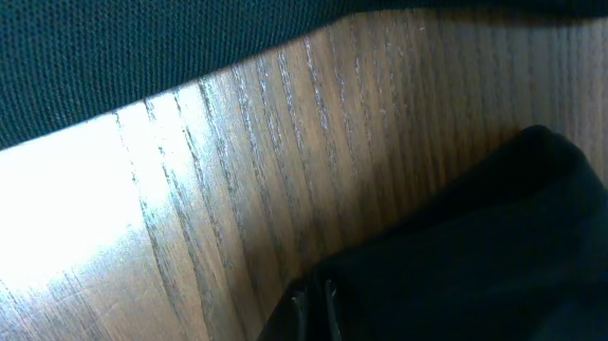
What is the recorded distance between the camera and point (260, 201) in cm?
8.9

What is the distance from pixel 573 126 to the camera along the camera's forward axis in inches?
3.69

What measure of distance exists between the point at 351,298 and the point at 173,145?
56mm

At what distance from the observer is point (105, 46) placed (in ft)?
0.230

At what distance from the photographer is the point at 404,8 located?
81 mm

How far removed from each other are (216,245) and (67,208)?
0.119 ft

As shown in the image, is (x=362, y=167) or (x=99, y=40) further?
(x=362, y=167)

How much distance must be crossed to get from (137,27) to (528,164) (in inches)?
4.01

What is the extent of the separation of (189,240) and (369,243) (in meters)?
0.048

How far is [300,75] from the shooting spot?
0.082 meters

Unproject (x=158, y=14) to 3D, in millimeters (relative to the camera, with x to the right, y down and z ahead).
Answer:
(-29, -31, 69)

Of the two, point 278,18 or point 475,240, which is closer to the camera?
point 278,18

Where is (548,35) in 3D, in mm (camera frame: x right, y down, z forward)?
(64, -35, 86)

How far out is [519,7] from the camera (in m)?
0.082

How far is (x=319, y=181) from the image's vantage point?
0.089 meters

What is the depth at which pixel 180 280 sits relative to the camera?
92 millimetres

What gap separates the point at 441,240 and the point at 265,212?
0.050 metres

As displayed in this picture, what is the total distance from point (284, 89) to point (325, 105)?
1.0 centimetres

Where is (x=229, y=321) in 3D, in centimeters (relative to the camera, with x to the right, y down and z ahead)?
(-2.1, 4.3, 9.7)

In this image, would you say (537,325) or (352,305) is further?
(537,325)

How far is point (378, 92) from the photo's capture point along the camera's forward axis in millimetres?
85
